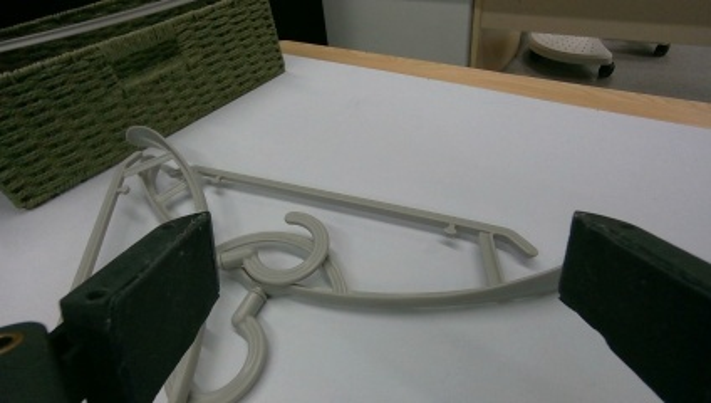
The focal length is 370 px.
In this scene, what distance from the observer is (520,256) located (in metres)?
0.257

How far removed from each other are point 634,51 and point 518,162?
1928mm

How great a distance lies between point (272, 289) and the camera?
0.253m

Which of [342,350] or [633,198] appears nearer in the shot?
[342,350]

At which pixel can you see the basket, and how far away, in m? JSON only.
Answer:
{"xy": [126, 93], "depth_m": 0.405}

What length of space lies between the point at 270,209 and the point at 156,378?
0.265 m

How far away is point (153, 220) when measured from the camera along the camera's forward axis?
0.337 metres

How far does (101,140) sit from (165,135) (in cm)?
6.9

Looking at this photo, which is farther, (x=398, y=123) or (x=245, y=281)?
(x=398, y=123)

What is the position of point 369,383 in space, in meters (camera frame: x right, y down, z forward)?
(0.009, 0.103, 0.206)

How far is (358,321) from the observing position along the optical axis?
0.236 meters

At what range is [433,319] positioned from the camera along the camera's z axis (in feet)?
0.754

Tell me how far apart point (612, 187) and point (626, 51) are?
192.1 centimetres

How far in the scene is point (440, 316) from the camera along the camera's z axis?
23.1cm

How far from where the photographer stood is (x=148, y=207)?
1.160 ft

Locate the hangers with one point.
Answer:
(352, 202)

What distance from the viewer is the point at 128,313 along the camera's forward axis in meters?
0.061

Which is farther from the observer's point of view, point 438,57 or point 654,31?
point 438,57

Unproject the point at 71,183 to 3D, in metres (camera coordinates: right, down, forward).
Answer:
(-0.306, -0.020, 0.391)
